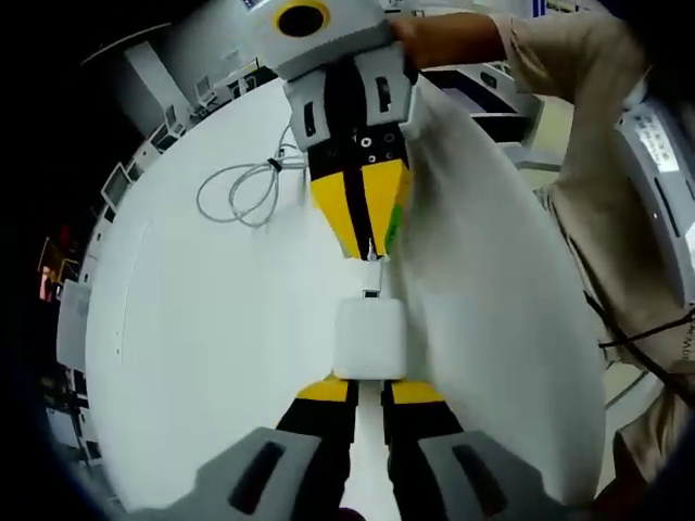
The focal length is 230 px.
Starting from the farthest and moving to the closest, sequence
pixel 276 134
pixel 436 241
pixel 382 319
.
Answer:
pixel 276 134
pixel 436 241
pixel 382 319

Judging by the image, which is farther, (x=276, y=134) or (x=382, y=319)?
(x=276, y=134)

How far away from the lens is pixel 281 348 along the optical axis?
0.488 feet

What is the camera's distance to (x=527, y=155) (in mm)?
370

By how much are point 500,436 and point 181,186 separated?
0.543 meters

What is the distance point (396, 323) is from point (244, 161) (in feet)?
0.989

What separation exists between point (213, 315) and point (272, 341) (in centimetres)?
7.4

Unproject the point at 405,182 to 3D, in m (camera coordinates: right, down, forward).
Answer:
(0.021, -0.043, 0.109)

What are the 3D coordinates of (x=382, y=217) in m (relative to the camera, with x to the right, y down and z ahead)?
(0.009, -0.025, 0.111)

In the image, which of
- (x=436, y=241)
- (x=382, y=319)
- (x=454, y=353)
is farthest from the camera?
(x=436, y=241)

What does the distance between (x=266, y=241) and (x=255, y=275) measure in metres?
0.032

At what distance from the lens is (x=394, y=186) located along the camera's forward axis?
4.16 inches

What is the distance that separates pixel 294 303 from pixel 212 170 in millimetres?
297

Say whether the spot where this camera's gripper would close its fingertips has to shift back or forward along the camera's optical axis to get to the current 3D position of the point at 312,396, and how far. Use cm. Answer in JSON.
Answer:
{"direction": "back", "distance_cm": 4.4}

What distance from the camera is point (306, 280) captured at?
0.544 ft

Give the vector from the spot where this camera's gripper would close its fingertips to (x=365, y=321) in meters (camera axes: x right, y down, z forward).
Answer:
(0.003, -0.025, -0.021)

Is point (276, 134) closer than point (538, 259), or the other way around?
point (538, 259)

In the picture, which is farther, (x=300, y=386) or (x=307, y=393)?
(x=300, y=386)

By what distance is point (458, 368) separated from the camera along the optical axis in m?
0.120

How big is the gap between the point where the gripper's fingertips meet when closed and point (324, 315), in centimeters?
4.2

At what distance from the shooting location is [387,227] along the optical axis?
111 millimetres

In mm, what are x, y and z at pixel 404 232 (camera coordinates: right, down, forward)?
(29, -25, 164)

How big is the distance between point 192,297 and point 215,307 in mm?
45

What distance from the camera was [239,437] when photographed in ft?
0.407

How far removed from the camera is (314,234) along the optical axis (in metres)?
0.181

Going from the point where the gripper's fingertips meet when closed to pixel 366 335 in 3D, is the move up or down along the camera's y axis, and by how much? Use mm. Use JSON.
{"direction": "up", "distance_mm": 19}

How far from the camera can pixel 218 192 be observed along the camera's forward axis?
250 millimetres
